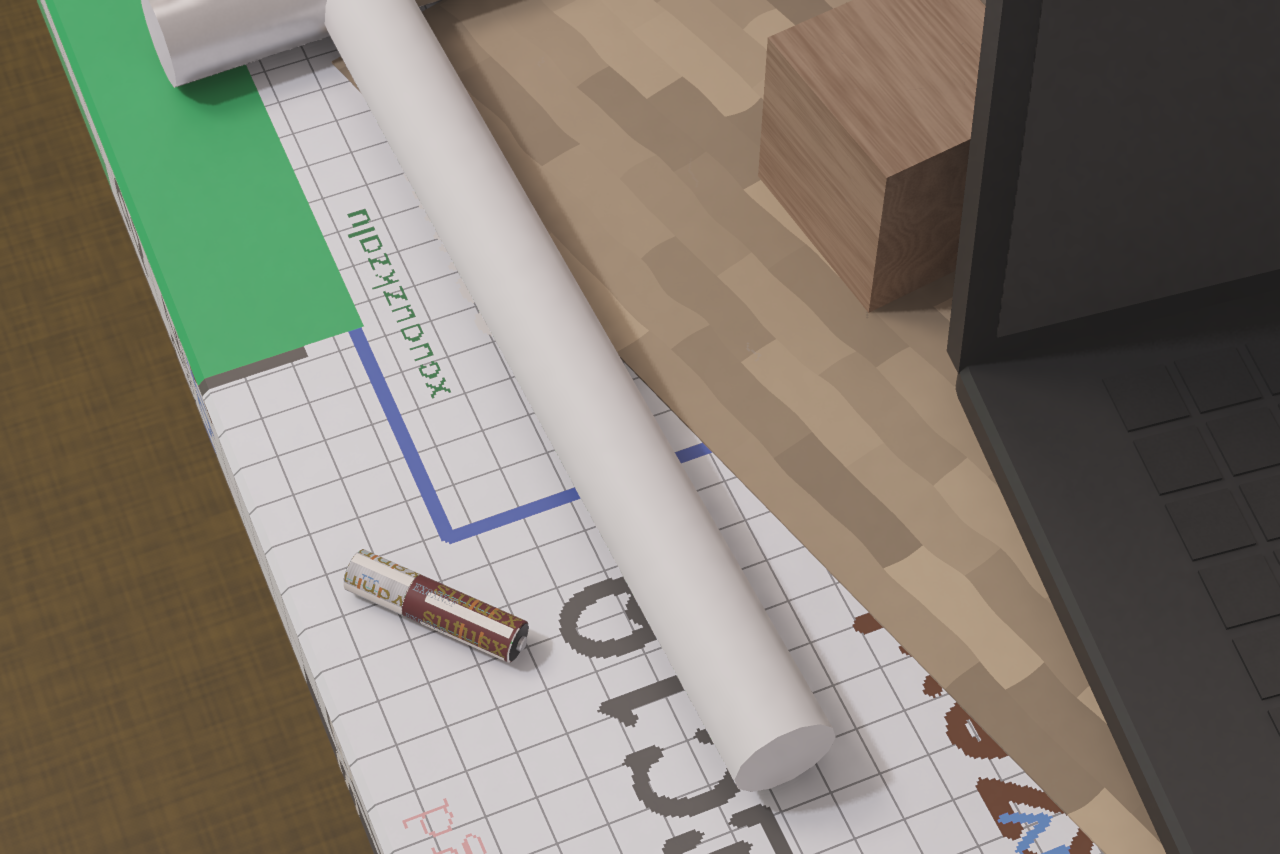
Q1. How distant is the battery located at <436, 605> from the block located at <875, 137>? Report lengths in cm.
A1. 15.3

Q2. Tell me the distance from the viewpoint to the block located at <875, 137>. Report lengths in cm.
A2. 59.8

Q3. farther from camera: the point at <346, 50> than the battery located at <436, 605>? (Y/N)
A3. Y

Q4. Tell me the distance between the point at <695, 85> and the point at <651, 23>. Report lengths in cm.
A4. 2.6

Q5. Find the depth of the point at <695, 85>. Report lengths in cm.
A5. 67.9

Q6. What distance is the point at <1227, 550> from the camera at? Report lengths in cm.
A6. 57.9

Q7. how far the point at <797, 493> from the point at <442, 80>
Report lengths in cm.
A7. 14.5

